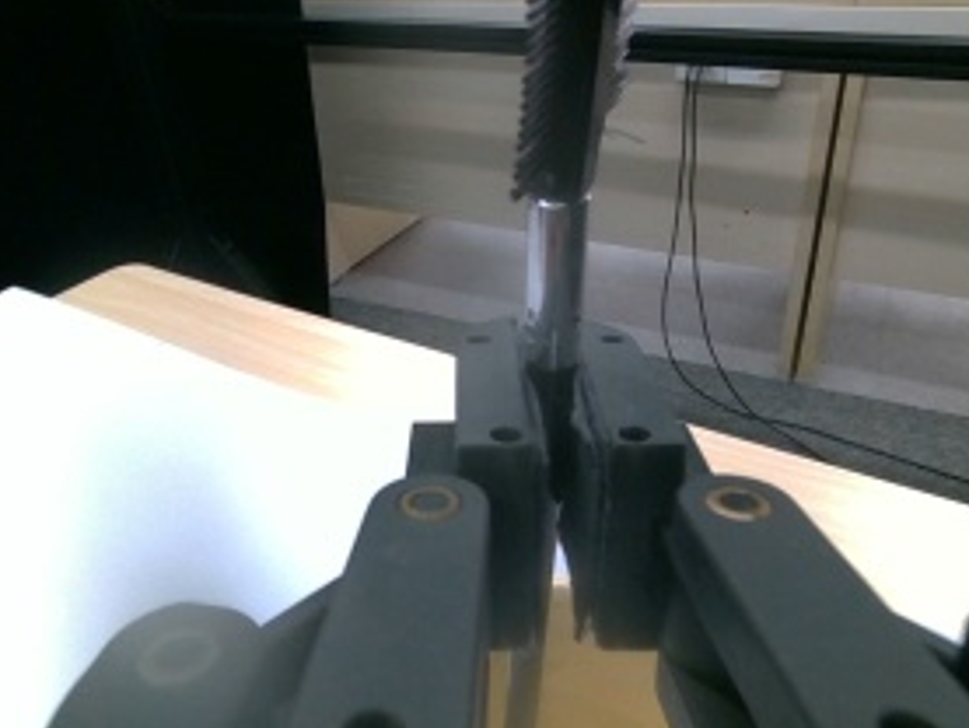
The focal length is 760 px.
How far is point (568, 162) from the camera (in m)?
0.083
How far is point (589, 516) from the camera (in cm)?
8.3
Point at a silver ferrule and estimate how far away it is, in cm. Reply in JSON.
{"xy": [554, 218], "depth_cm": 8.6}
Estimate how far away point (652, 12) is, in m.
1.114
